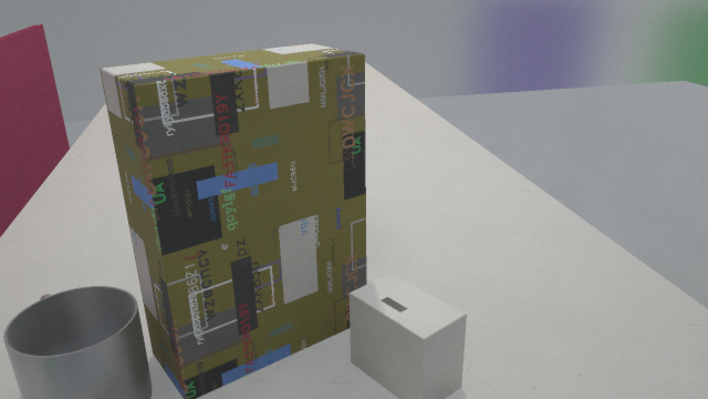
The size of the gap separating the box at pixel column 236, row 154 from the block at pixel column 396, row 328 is 3.2 centimeters.
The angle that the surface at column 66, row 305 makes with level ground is 90 deg.
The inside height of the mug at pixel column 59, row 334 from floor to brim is 6.9 centimeters.
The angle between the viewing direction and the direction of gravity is 67 deg.
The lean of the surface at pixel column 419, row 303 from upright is 90 deg.
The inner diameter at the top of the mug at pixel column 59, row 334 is 7.7 centimeters.
